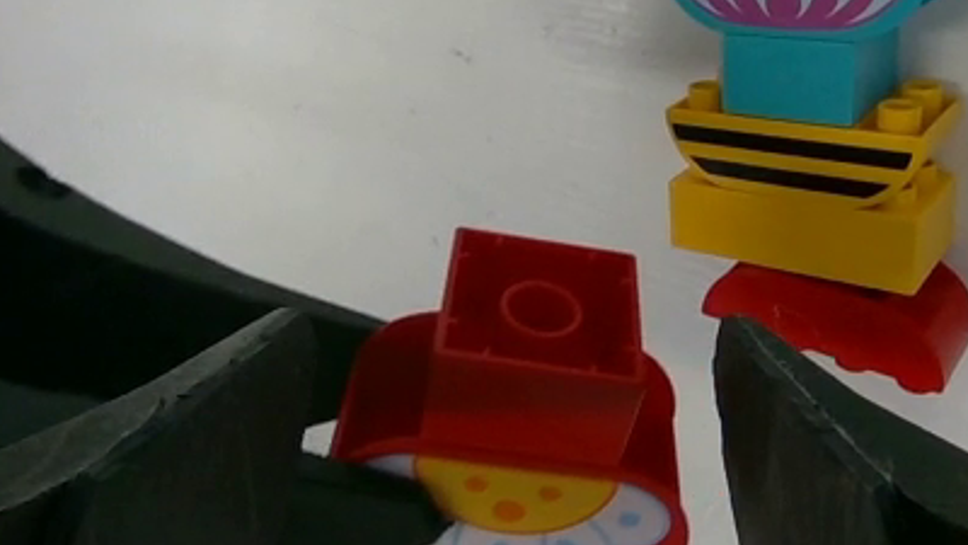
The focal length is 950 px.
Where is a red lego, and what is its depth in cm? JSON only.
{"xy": [516, 400], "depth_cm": 14.4}
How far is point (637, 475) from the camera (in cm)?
15.2
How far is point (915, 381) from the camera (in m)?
0.225
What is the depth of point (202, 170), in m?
0.439
